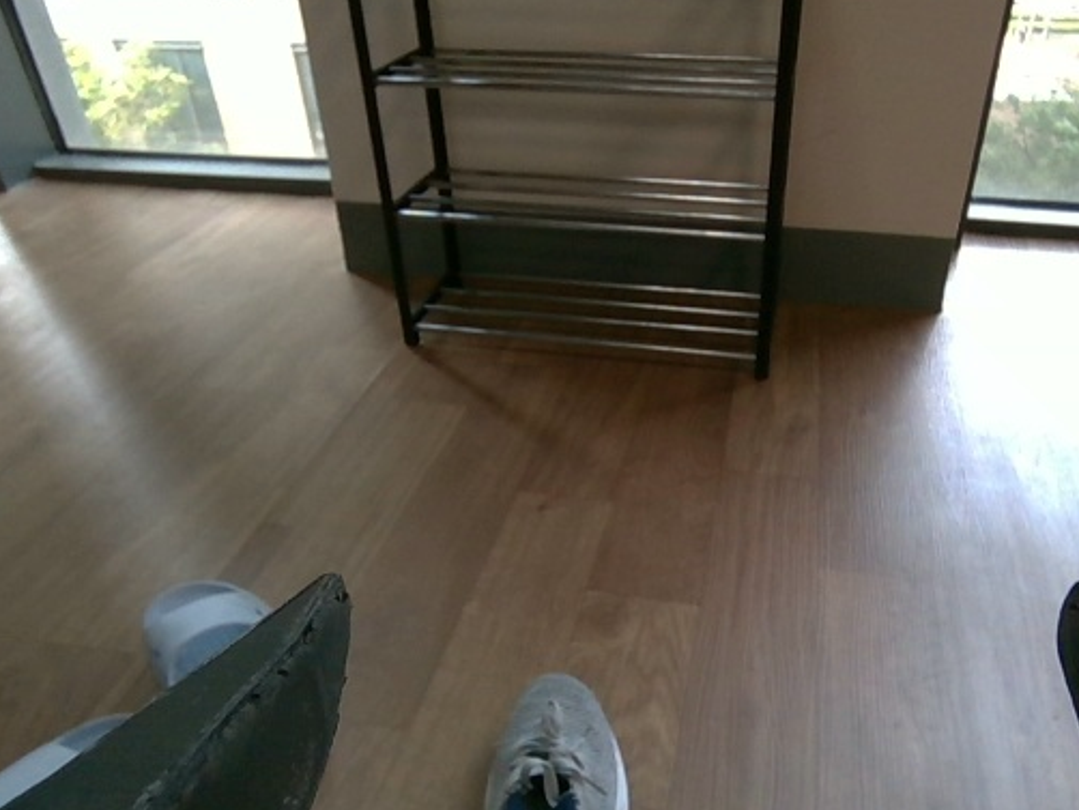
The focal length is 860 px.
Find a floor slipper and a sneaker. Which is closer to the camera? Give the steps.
Floor slipper: pixel (216, 606), depth ≈ 74.2 cm
Sneaker: pixel (555, 789), depth ≈ 54.2 cm
Comparison: 54.2 < 74.2
Answer: sneaker
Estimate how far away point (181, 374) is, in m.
1.149
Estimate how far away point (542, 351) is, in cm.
121.0
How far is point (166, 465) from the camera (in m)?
0.980
